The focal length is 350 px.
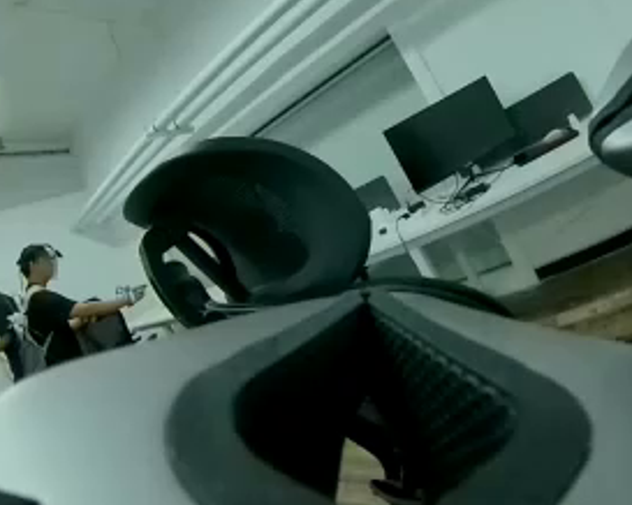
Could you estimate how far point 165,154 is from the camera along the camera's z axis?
2.96 metres

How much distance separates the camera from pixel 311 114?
2412 mm

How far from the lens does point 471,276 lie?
7.247ft

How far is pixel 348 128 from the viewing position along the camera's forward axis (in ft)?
7.59

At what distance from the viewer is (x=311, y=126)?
245.6 centimetres

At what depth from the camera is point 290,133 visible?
258.1cm

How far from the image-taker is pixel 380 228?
72.96 inches

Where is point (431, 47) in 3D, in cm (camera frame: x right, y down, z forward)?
(62.6, -107.7, 158.5)

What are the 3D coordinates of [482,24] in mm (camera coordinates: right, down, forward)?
(867, -1128, 1398)

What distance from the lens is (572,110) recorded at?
4.428ft

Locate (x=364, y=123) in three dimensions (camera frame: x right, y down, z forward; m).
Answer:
(0.324, -0.853, 2.235)

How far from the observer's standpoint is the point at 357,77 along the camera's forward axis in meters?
2.10
